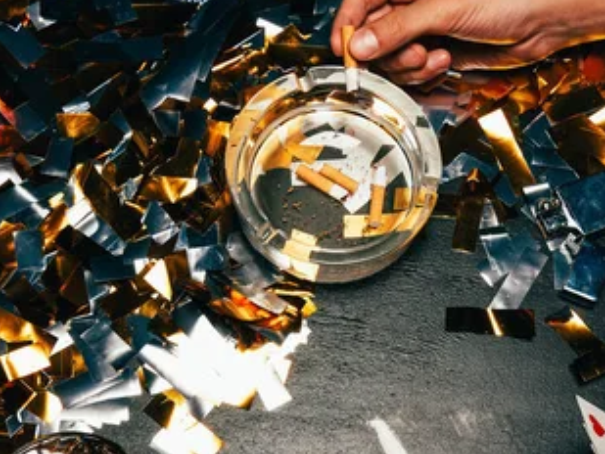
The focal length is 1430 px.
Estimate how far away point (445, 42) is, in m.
0.847
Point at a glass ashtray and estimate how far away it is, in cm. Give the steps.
Pixel: (331, 173)
Endpoints: (292, 73), (372, 272)
Size in pixels = √((372 − 292)² + (272 − 73)²) = 214 px
Real size ≈ 12.3 cm
Distance from the camera = focal length × real size ÷ size in pixels = 1430 × 12.3 ÷ 214 = 82.2 cm
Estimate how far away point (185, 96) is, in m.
0.832
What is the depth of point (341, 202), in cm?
81.5
